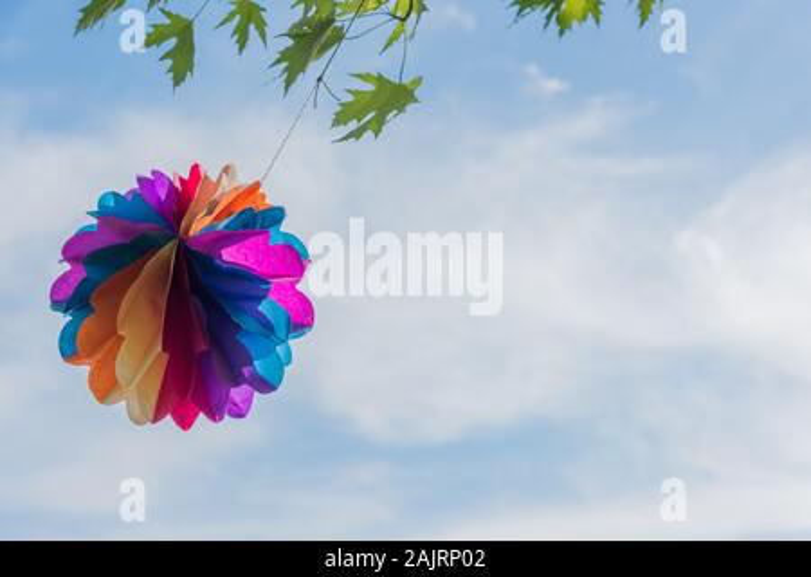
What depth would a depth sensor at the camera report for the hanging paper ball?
1.38m
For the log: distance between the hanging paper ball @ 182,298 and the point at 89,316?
0.11m
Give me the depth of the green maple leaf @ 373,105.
1.47m
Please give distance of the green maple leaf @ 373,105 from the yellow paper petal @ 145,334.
0.30m
